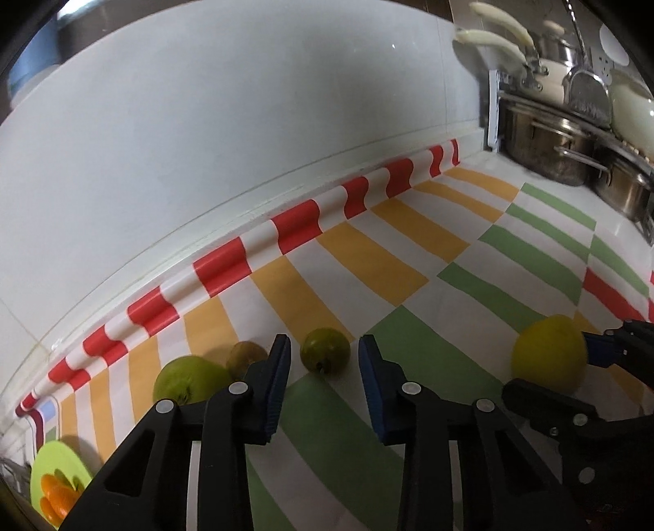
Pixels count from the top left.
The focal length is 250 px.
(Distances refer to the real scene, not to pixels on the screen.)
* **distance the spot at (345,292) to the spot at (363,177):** 123 mm.
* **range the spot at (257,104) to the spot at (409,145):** 193 mm.
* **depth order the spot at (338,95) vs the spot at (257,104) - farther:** The spot at (338,95).
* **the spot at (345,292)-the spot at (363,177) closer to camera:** The spot at (345,292).
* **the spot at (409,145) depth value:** 268 mm.
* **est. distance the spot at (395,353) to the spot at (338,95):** 226 mm.
